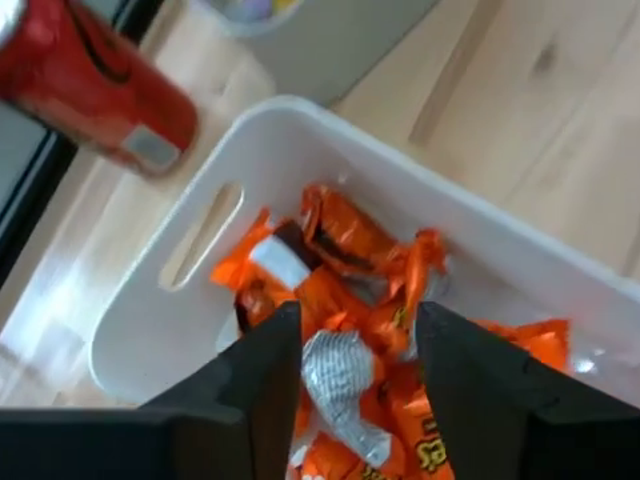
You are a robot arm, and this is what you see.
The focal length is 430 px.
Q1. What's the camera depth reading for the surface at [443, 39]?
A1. 24.6 cm from the camera.

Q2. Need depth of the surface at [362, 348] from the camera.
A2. Approximately 17.7 cm.

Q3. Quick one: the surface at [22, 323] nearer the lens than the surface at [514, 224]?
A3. No

